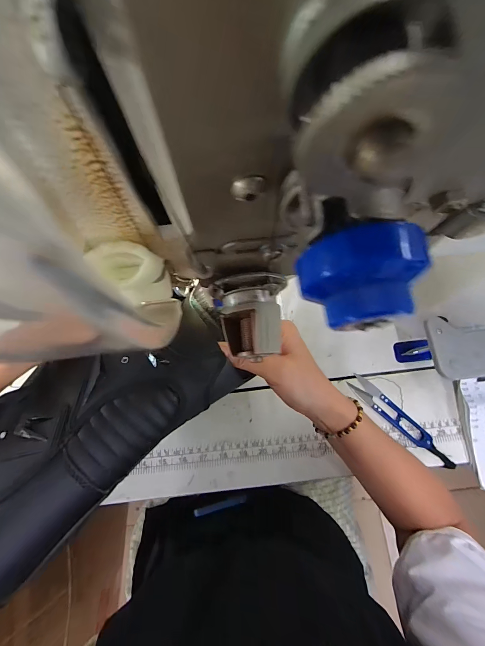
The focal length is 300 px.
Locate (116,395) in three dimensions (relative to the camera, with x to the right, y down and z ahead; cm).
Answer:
(-8.8, 5.1, 20.9)

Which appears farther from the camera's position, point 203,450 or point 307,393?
point 203,450

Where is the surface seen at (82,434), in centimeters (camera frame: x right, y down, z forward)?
(-10.3, 7.2, 19.4)

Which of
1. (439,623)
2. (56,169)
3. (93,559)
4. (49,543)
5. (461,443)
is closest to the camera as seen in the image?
(56,169)

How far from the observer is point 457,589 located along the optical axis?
8.90 inches

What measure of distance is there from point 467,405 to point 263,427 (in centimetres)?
26.7

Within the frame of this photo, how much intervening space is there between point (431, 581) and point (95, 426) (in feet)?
0.917

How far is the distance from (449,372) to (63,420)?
1.171ft

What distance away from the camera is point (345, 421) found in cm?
27.1

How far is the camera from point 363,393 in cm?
40.8

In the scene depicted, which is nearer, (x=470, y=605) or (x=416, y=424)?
(x=470, y=605)

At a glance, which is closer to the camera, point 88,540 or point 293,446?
point 293,446

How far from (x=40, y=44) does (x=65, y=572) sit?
3.068 feet

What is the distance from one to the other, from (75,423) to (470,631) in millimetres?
290

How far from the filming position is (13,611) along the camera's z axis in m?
0.521

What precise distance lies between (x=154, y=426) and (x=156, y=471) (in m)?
0.212

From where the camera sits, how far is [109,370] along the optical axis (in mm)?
221

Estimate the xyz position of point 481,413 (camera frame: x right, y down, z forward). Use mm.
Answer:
(303, 115, 381)

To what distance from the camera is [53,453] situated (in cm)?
18.6

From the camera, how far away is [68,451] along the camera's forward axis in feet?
0.615

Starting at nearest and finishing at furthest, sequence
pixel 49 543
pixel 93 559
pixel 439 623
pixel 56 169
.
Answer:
1. pixel 56 169
2. pixel 49 543
3. pixel 439 623
4. pixel 93 559

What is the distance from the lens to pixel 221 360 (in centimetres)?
22.6

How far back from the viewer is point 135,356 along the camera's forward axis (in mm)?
225
